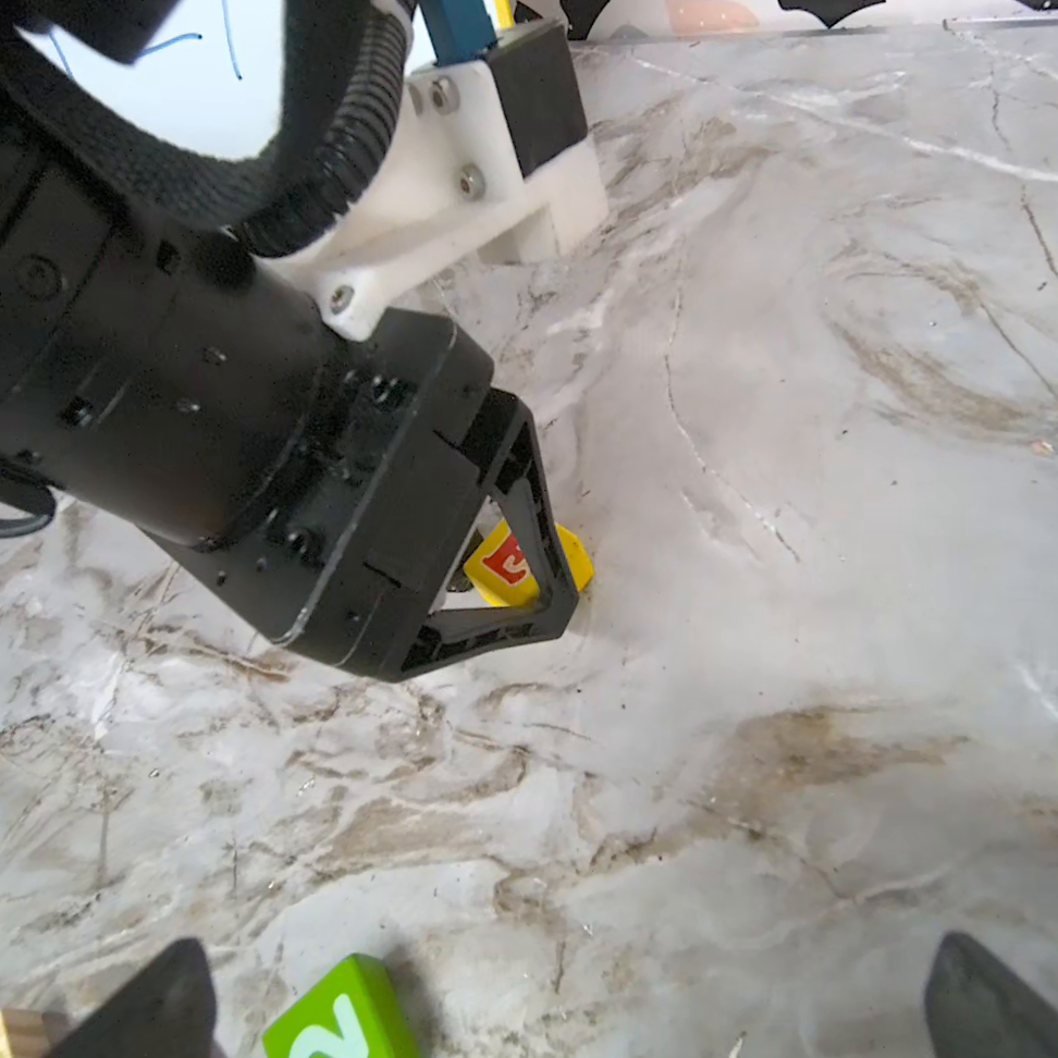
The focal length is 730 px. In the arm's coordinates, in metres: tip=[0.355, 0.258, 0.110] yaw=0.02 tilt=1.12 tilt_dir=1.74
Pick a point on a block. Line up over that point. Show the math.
Block: pixel (344, 1055)
Spot straight below the gripper: (697, 1047)
Error right in the image ≈ -0.082 m
Error up in the image ≈ 0.000 m
Image right, in the arm's axes = (cos(yaw), sin(yaw)) = (cos(0.02), sin(0.02)) = (1.000, 0.020)
Image up, in the arm's axes = (-sin(yaw), cos(yaw)) = (-0.020, 1.000)
Move = error right × image right + error up × image up = -0.082 × (1.000, 0.020) + 0.000 × (-0.020, 1.000) = (-0.082, -0.002) m
Goal = tip + move = (0.355, 0.258) + (-0.082, -0.002) = (0.273, 0.256) m
Distance to move = √((-0.082)² + (-0.002)²) = 0.082 m
Lined up before the move (within 0.02 m)? 0.082 ≥ 0.02, so no
